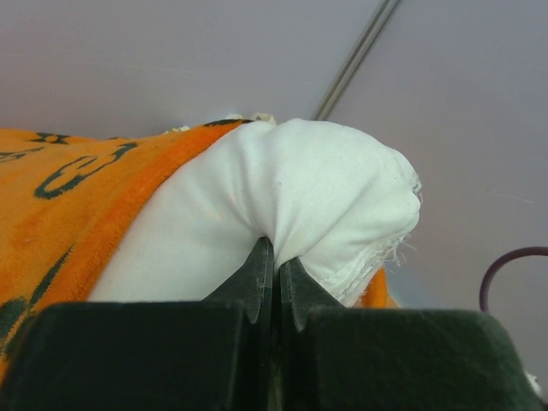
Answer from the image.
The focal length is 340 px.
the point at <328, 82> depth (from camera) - 81 cm
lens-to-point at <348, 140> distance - 17 cm
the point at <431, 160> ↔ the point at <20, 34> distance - 71 cm
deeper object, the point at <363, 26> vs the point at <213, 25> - the point at <363, 26>
